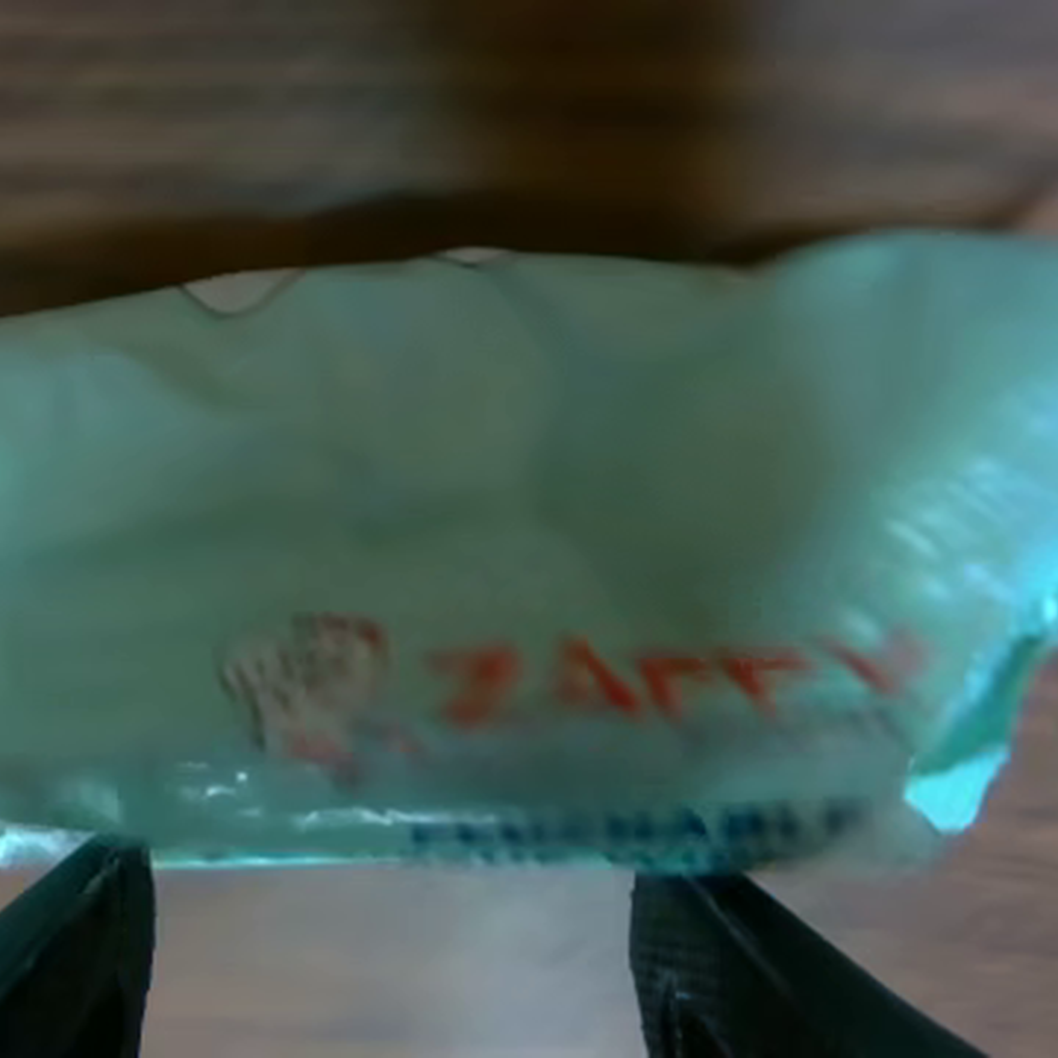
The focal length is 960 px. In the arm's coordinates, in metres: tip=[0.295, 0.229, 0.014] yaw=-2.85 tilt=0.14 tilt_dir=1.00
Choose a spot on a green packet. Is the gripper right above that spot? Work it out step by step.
Green packet: at (480, 556)
Going straight down, the gripper lands at: (412, 710)
Gap right in the image ≈ 0.007 m
Gap up in the image ≈ 0.038 m
Image right, in the arm's axes = (cos(yaw), sin(yaw)) = (cos(-2.85), sin(-2.85)) = (-0.958, -0.287)
Image up, in the arm's axes = (-sin(yaw), cos(yaw)) = (0.287, -0.958)
Move = gap right × image right + gap up × image up = 0.007 × (-0.958, -0.287) + 0.038 × (0.287, -0.958) = (0.004, -0.038) m
New position = tip + move = (0.295, 0.229) + (0.004, -0.038) = (0.299, 0.191) m
Length of the move = √(0.004² + (-0.038)²) = 0.038 m
Lined up (within 0.02 m)? 0.038 ≥ 0.02, so no
